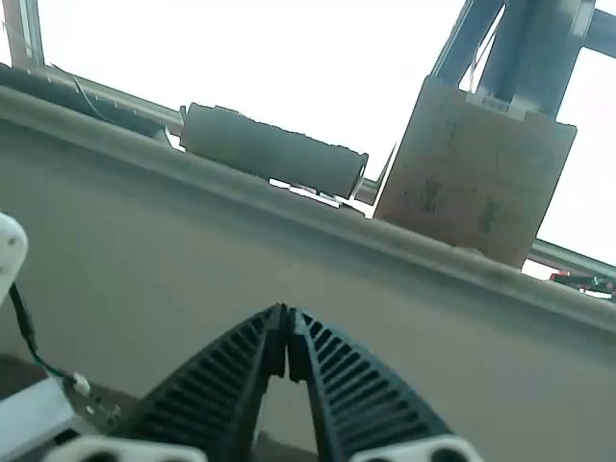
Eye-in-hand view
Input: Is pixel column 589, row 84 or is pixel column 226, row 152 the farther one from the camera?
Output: pixel column 589, row 84
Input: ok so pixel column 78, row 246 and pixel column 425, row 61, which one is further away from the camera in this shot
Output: pixel column 425, row 61
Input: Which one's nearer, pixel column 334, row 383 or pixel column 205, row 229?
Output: pixel column 334, row 383
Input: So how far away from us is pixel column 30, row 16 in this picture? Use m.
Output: 0.781 m
